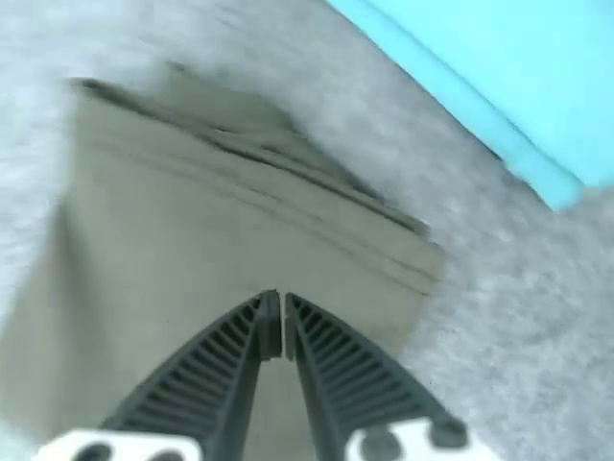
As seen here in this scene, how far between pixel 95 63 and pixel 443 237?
17.9cm

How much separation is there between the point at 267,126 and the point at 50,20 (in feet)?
0.379

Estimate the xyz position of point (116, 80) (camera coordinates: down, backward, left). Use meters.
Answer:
(-0.070, -0.202, 0.088)

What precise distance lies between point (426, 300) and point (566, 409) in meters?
0.076

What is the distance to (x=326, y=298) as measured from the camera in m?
0.176

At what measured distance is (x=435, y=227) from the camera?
0.193 m

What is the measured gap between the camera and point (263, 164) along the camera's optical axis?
172mm

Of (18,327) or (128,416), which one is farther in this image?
(18,327)

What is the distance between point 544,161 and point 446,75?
0.050 metres

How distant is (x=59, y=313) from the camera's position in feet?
0.655

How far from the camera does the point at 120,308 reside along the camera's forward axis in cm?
19.0

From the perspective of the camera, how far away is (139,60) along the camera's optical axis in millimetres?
201

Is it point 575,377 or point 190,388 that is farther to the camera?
point 575,377

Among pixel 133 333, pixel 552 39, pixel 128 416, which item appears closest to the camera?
pixel 128 416

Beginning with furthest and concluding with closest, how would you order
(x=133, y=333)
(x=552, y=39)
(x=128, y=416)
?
(x=133, y=333) > (x=552, y=39) > (x=128, y=416)

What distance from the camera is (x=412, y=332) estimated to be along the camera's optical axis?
19.3cm

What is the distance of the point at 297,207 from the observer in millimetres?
173

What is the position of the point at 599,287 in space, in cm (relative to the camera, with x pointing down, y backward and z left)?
(2.4, -18.8, -12.7)

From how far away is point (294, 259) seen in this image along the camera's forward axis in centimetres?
17.4

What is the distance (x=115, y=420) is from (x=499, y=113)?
158 mm

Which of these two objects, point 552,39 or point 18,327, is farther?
point 18,327

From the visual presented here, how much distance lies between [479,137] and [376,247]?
0.201ft

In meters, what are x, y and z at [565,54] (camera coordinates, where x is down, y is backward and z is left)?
(-0.064, -0.157, -0.094)
